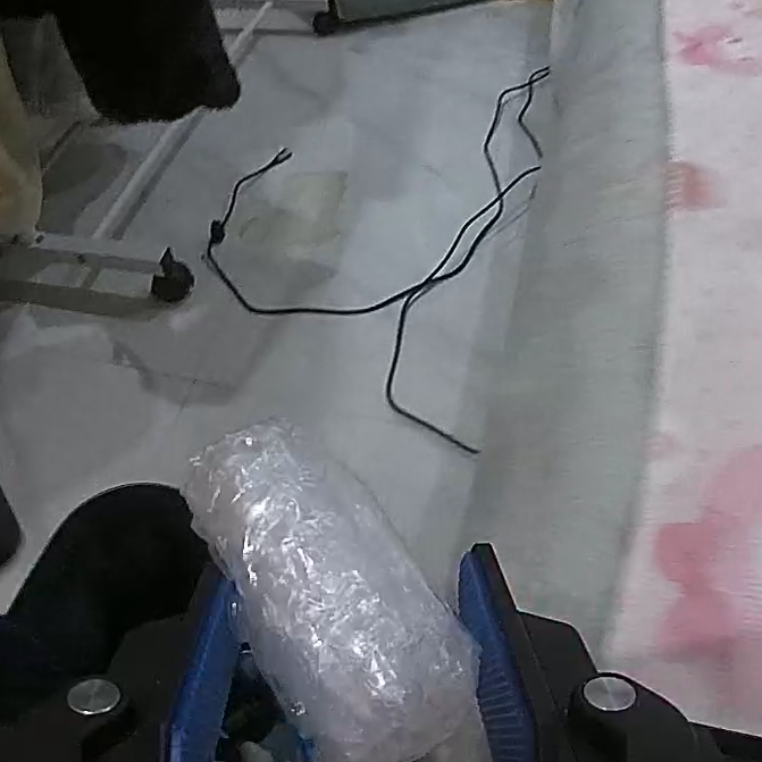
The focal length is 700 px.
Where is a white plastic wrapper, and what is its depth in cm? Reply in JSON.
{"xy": [374, 669], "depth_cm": 9.7}
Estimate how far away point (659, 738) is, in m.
0.064
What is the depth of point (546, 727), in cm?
7.2
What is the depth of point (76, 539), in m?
0.335
